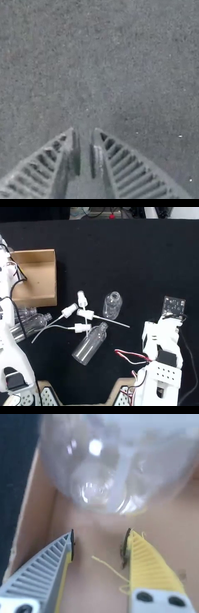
Camera-to-pixel (4, 23) range? In millimetres, please.
Answer:
179
Camera distance of pixel (173, 25)? In millimetres, please.
Answer:
180
Pixel (20, 117) — depth? In millimetres, please.
Answer:
164
